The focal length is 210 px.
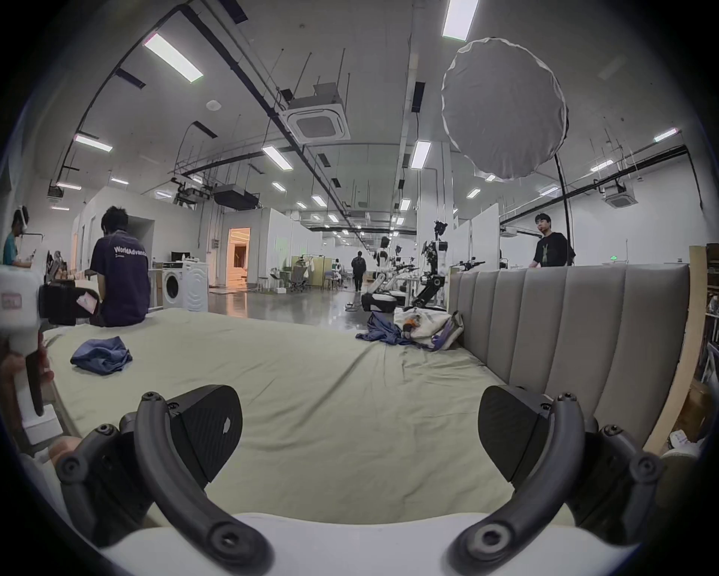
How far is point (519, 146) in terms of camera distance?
0.715 meters

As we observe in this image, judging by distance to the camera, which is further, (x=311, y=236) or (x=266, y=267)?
(x=311, y=236)

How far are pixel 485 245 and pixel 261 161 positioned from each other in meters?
7.086

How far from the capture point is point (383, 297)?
4311 mm

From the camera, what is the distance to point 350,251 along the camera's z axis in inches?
302.60

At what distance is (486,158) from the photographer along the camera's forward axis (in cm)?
94.8

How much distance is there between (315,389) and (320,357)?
0.236 meters

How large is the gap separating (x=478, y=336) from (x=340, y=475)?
0.704 meters

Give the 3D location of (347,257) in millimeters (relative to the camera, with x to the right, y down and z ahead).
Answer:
(-433, -1148, 7731)

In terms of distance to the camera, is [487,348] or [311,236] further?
[311,236]

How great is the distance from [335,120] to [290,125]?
0.800 m

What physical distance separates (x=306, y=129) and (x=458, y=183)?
5559mm

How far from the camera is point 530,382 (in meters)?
0.399

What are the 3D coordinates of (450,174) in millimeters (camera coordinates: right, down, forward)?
(2857, -3578, 5683)

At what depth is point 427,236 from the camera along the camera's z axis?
6.001 meters

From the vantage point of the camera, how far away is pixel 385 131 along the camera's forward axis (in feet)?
16.804

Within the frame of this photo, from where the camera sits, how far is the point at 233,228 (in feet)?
22.456

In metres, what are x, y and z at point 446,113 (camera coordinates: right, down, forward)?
(0.564, -1.126, 0.996)

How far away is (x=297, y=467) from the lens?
24.9cm

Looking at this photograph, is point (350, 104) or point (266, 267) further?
point (266, 267)

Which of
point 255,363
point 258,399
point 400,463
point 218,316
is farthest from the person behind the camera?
point 218,316

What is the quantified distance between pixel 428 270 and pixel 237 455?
314.1cm

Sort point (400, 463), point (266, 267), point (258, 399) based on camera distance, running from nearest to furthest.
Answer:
point (400, 463)
point (258, 399)
point (266, 267)
